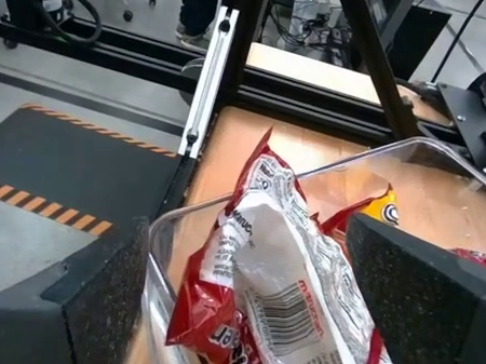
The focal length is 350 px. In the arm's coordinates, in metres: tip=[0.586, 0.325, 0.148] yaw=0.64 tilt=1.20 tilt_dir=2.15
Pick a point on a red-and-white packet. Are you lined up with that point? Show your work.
Red-and-white packet: pixel (262, 273)
Spot straight below the gripper: (239, 263)
Offset right in the picture ≈ 0.013 m
Offset up in the picture ≈ 0.007 m, after correcting for the viewing angle (in raw pixels, the point is below the landing spot)
Picture right, in the arm's axes = (cos(yaw), sin(yaw)) = (cos(0.64), sin(0.64)) = (0.802, 0.597)
Picture up, in the arm's axes = (-sin(yaw), cos(yaw)) = (-0.597, 0.802)
Move = offset right × picture right + offset up × picture up = 0.013 × (0.802, 0.597) + 0.007 × (-0.597, 0.802) = (0.006, 0.013) m
New position = tip + move = (0.586, 0.325) + (0.006, 0.013) = (0.592, 0.338) m
Length of the move = √(0.006² + 0.013²) = 0.014 m
Lined up (within 0.02 m)? 0.014 < 0.02, so yes
